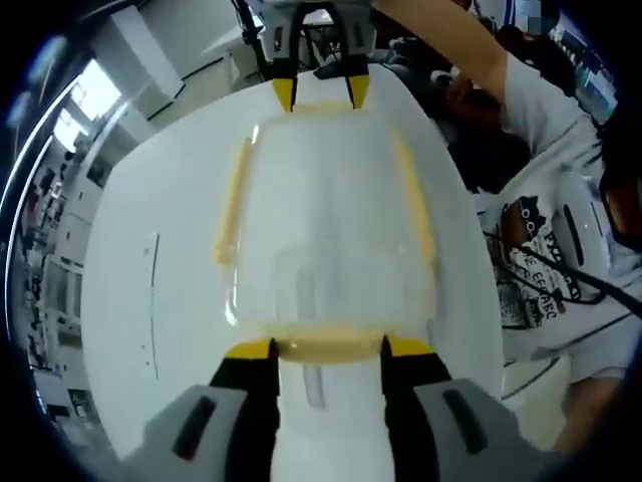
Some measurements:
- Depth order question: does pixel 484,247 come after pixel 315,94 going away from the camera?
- no
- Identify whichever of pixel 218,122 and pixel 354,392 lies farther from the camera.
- pixel 218,122
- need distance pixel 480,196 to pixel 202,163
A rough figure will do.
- 27 inches
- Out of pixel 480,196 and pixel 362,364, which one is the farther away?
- pixel 480,196
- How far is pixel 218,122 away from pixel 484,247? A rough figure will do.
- 25 inches
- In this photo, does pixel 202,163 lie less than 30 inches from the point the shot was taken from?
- yes
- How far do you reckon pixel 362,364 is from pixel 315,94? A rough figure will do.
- 20 inches
